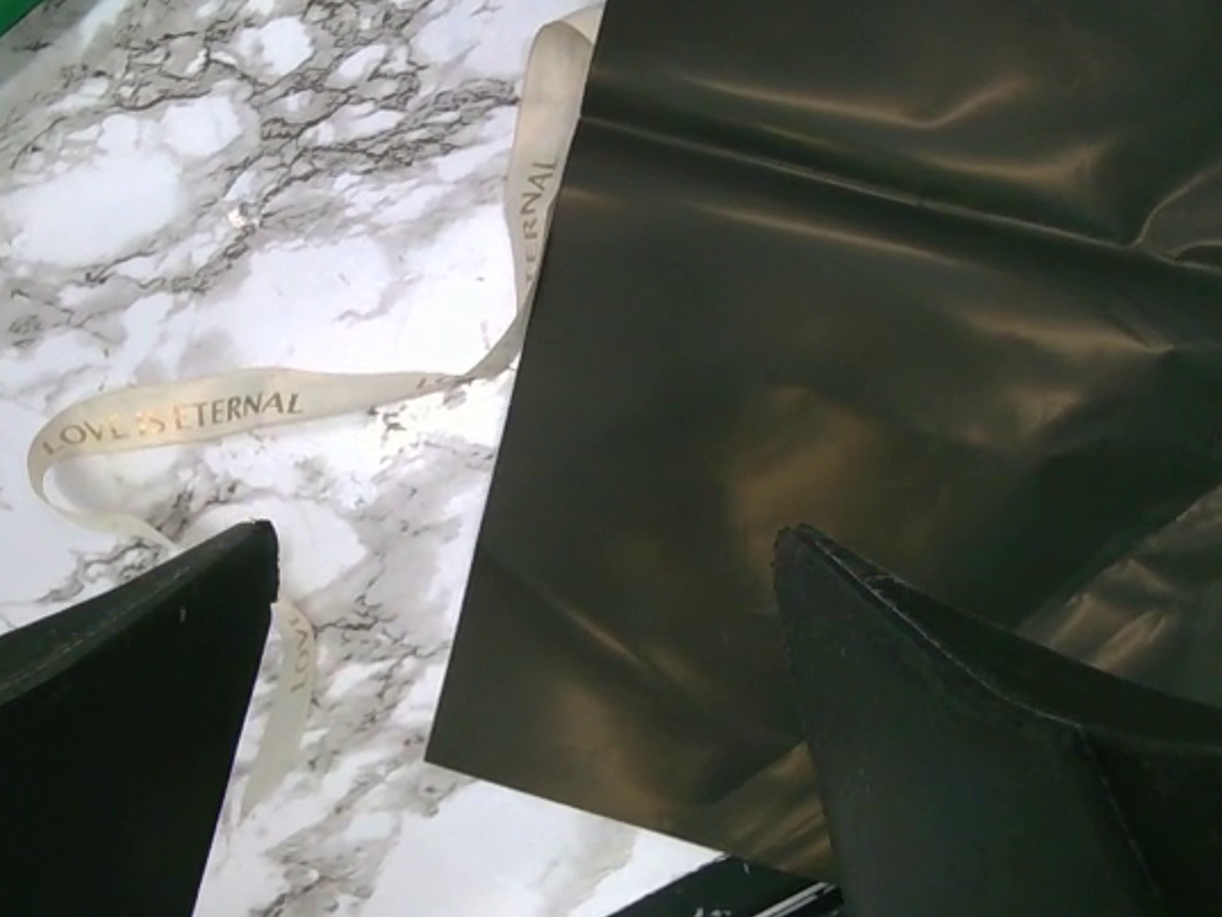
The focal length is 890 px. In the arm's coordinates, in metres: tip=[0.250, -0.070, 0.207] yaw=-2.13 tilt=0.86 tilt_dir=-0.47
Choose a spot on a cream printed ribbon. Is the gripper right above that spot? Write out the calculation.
Cream printed ribbon: at (185, 410)
Spot straight below the gripper: (592, 470)
Error right in the picture ≈ -0.163 m
Error up in the picture ≈ 0.023 m
Picture right, in the arm's axes = (cos(yaw), sin(yaw)) = (cos(-2.13), sin(-2.13)) = (-0.531, -0.848)
Picture up, in the arm's axes = (-sin(yaw), cos(yaw)) = (0.848, -0.531)
Move = error right · picture right + error up · picture up = -0.163 · (-0.531, -0.848) + 0.023 · (0.848, -0.531) = (0.106, 0.126) m
Goal = tip + move = (0.250, -0.070) + (0.106, 0.126) = (0.356, 0.056) m
Distance to move = √(0.106² + 0.126²) = 0.165 m
Lined up (within 0.02 m)? 0.165 ≥ 0.02, so no
